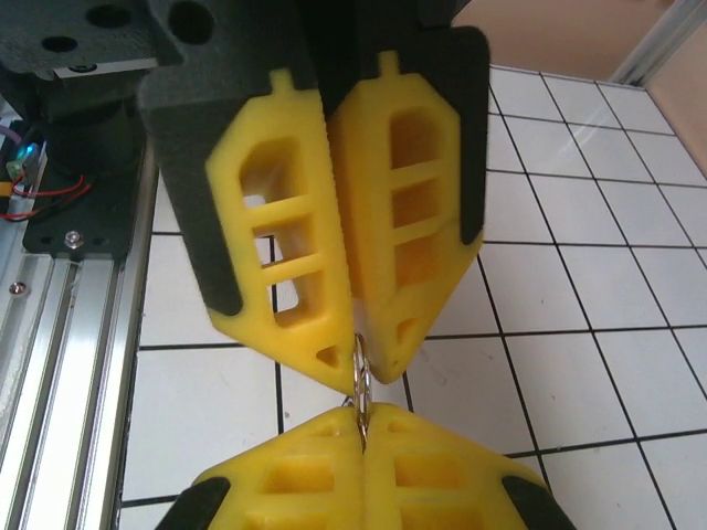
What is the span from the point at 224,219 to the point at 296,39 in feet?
0.096

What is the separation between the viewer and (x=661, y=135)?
2.082 feet

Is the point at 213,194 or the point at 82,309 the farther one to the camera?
the point at 82,309

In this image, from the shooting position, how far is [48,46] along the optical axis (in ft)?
0.248

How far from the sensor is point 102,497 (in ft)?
0.858

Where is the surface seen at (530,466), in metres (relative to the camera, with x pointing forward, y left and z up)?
(0.336, -0.138, -0.153)

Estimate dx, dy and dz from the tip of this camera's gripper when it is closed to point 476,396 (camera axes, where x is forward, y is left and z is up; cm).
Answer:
(26.1, -9.8, -6.9)

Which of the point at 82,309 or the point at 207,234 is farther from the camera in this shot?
the point at 82,309

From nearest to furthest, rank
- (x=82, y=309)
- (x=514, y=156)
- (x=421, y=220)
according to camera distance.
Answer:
(x=421, y=220), (x=82, y=309), (x=514, y=156)

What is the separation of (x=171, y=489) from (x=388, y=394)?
0.161 meters

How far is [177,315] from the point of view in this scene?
32.9cm

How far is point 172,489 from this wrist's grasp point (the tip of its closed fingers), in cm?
23.7

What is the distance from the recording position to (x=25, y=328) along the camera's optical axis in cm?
29.8

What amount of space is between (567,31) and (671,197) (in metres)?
0.303

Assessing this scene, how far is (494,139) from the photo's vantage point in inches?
20.96

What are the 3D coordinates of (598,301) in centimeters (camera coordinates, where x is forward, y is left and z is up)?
(43.9, -24.8, -3.3)

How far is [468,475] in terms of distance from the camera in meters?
0.064

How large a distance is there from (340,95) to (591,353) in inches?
16.28

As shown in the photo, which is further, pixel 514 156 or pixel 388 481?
pixel 514 156

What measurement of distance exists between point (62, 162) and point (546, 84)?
0.614 metres

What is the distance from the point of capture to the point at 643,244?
500 millimetres

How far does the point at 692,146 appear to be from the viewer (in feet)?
2.187

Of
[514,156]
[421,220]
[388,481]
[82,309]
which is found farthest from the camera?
[514,156]

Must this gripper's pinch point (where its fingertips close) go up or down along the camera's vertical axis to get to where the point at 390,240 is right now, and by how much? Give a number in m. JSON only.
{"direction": "up", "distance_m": 0.040}

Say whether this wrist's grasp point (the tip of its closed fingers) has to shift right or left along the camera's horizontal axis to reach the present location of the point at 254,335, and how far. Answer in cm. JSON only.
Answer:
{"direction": "left", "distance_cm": 1.9}

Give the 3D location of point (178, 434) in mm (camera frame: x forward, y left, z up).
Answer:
(289, 116, -110)

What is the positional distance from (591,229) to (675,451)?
0.771ft
